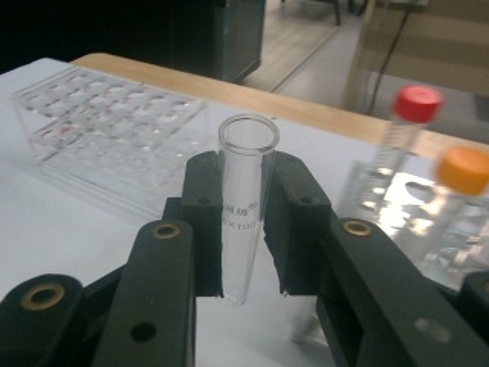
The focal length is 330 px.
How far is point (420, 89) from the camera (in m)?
0.169
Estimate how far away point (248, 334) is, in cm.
20.8
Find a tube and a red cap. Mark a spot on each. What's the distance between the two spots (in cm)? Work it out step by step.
Tube: at (248, 133), depth ≈ 9.2 cm
Red cap: at (419, 100), depth ≈ 16.1 cm
Gap in the image plane ≈ 9.4 cm
Depth gap = 16.1 - 9.2 = 6.9 cm
Straight-line distance = √(gap in the image plane² + depth gap²) = √(9.4² + 6.9²) = 11.7 cm
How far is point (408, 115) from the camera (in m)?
0.166
